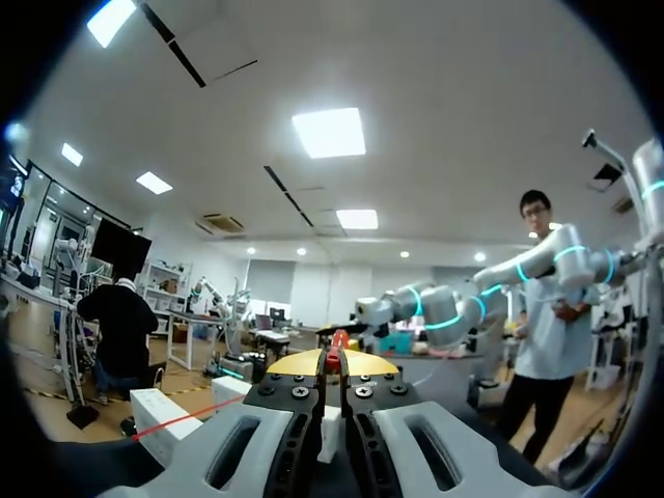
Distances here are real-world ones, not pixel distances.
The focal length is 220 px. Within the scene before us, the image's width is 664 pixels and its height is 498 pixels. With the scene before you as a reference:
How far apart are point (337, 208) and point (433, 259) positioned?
2861mm

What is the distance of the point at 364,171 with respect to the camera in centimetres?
236.9

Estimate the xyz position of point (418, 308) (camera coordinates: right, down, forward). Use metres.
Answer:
(0.240, 0.152, 0.602)

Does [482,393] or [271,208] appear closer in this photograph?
[482,393]

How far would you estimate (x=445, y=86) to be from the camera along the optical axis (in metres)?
1.142

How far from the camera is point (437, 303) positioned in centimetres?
52.6

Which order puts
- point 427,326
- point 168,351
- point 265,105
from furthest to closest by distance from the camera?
point 168,351
point 265,105
point 427,326

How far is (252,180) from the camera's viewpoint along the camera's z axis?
2.621 m

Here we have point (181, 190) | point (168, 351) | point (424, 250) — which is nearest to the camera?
point (168, 351)

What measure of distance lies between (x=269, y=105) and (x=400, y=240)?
327.9 cm

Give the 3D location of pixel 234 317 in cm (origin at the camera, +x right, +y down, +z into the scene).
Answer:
(-142.1, 85.7, 276.1)

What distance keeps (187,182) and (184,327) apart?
2989 mm

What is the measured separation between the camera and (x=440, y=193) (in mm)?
2584

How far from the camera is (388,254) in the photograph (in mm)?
4765

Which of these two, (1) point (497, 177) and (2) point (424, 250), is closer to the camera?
(1) point (497, 177)

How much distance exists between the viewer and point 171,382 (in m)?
1.624

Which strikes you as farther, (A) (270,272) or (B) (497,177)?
(A) (270,272)

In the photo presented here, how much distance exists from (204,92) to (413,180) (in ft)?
7.934

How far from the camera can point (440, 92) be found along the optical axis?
1.216 m

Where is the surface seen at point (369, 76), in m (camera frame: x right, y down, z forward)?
(0.244, -1.328, 1.198)

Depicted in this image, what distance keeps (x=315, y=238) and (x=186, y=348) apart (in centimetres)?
340.7

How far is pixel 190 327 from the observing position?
237.3 centimetres

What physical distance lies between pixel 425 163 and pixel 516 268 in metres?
1.872
